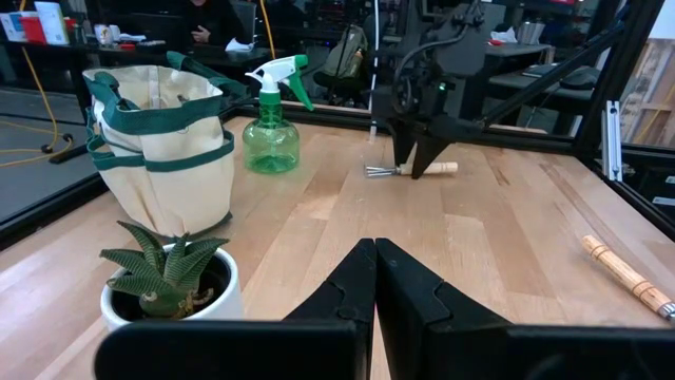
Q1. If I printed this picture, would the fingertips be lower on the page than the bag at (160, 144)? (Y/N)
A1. Y.

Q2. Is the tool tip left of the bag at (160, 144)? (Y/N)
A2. N

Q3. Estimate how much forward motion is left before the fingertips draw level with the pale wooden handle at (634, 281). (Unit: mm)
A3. Looking down the gripper's axis, the fingertips are behind the pale wooden handle at (634, 281) by 193 millimeters.

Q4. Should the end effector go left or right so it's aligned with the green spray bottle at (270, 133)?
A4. To line up with the green spray bottle at (270, 133), the gripper must shift left.

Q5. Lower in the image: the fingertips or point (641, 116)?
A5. In the image, the fingertips appear lower than point (641, 116).

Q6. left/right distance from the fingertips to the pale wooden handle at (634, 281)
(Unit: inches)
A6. The sideways correction needed to align the end effector with the pale wooden handle at (634, 281) is 11.2 inches to the right.

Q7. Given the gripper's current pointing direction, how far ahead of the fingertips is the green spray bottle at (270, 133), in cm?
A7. In the pointing direction, the distance still to close between the jaws and the green spray bottle at (270, 133) is 40.0 centimeters.

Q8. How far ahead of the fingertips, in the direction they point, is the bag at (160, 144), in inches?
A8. The forward offset of the bag at (160, 144) from the gripper's fingertips along the approach axis is 6.3 inches.

